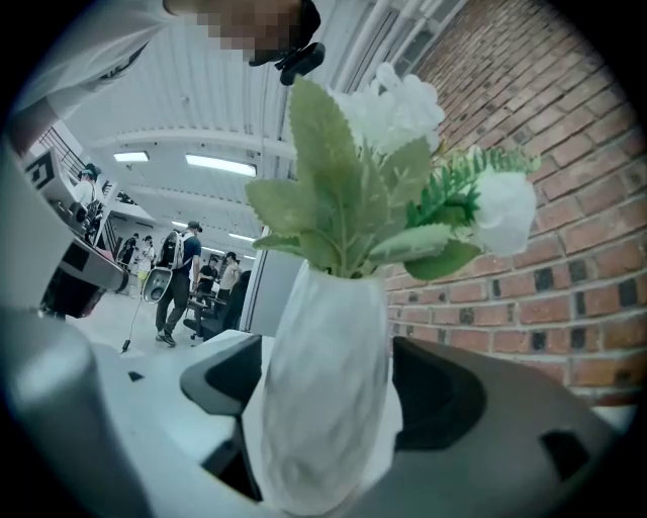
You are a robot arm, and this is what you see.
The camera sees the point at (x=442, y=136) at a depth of 41.2 cm.
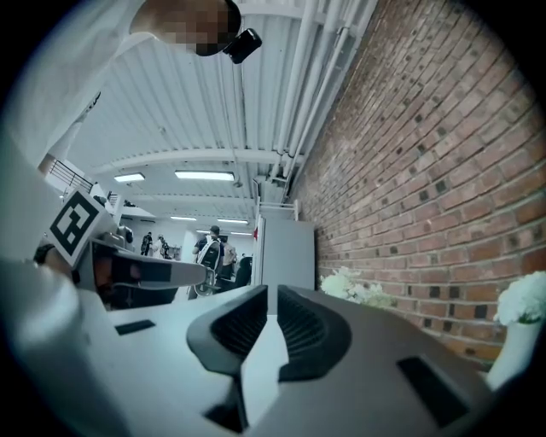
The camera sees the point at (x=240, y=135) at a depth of 176.0 cm.
